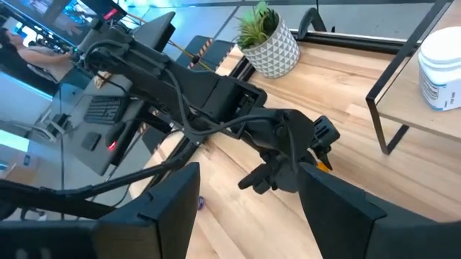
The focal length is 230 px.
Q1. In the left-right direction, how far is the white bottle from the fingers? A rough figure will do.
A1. right 19 cm

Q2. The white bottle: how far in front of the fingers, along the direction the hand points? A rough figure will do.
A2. ~14 cm

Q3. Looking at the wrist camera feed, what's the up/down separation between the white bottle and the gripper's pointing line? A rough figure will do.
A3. up 5 cm

